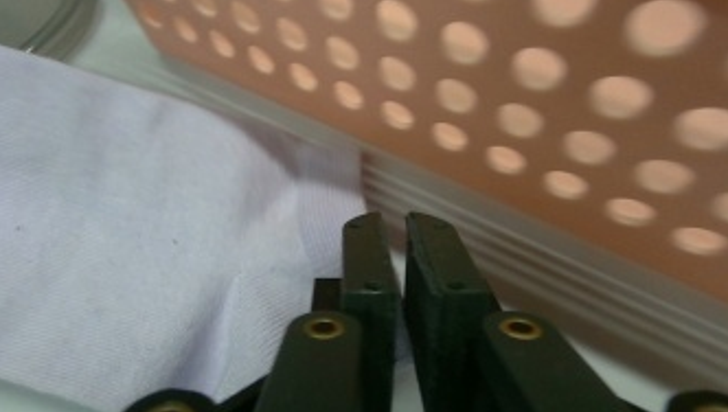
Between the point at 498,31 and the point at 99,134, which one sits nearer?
the point at 498,31

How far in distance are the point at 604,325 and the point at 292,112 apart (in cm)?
10.8

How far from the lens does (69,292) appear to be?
0.339 ft

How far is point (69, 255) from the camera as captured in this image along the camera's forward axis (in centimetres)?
10.9

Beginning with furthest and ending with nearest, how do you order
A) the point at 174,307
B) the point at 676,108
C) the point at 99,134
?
the point at 99,134
the point at 174,307
the point at 676,108

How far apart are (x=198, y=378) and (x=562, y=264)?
3.68 inches

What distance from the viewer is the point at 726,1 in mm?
64

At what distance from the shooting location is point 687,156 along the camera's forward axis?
0.087 meters

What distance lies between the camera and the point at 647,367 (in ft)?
0.370

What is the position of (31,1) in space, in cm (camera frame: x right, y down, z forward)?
(-13.4, -8.3, 19.1)

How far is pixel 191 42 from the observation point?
0.151 meters

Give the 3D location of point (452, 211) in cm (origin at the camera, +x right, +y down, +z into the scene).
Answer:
(2.5, 0.2, 13.5)

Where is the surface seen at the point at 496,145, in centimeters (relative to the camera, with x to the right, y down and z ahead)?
(3.1, -1.4, 11.3)

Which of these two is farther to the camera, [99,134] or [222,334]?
[99,134]

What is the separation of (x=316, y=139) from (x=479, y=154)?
2.11 inches

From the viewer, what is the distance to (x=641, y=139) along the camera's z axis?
8.9cm

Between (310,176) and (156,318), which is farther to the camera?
(310,176)

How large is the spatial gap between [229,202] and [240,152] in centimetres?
1.6

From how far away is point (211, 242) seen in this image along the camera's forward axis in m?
0.111

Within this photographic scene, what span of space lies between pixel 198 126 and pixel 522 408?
4.21 inches

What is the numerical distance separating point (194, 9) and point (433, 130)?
0.076 meters

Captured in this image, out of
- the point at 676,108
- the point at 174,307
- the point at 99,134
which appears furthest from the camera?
the point at 99,134

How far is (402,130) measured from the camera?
129 mm
